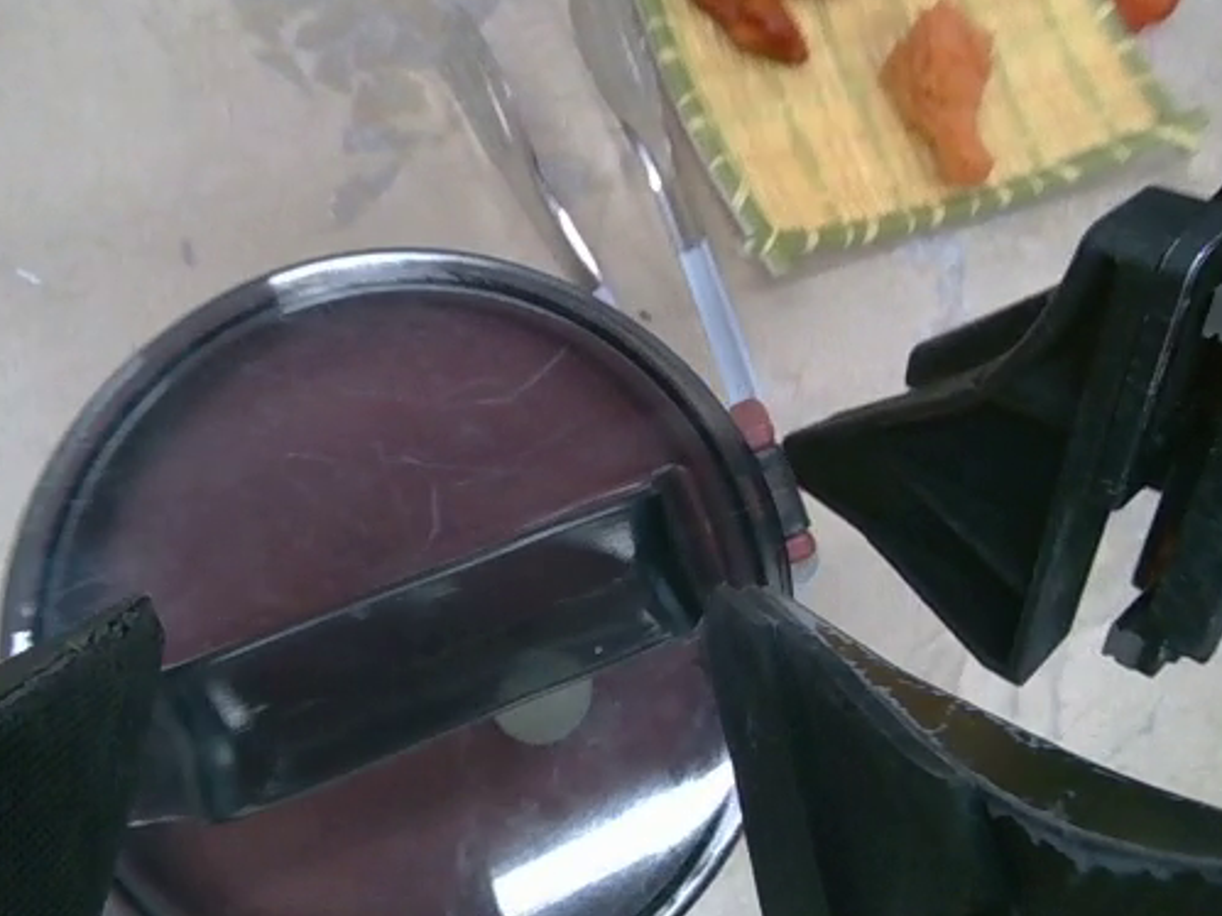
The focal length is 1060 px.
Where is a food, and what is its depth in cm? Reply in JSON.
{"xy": [939, 67], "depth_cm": 40.1}
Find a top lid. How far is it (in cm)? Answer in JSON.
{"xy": [412, 481], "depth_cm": 19.1}
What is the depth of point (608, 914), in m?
0.192
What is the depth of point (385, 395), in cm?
19.4
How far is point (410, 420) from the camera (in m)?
0.193
